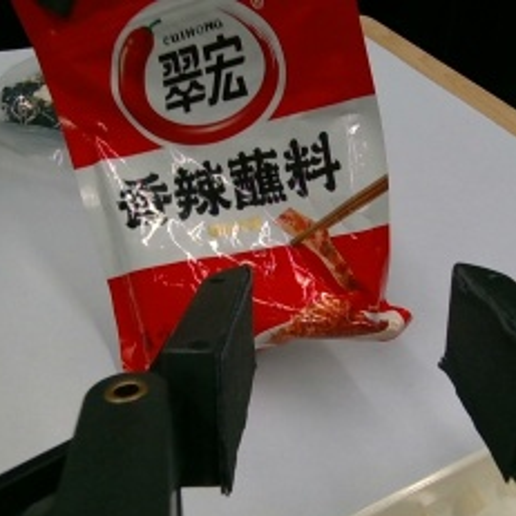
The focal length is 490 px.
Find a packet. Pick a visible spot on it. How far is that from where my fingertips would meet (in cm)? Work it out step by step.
Where the fingertips would meet: at (348, 296), depth: about 11.2 cm
Packet: at (213, 92), depth: about 20.8 cm
Forward = object depth - fingertip depth = 20.8 - 11.2 = 9.6 cm
Right of the fingertips: about -5.0 cm
Down from the fingertips: about -8.2 cm
Straight-line distance = sqrt(forward^2 + right^2 + down^2) = sqrt(9.6^2 + (-5.0)^2 + (-8.2)^2) = 13.6 cm
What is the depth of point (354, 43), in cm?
19.9
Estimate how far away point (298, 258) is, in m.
0.224
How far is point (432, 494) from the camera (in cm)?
18.0
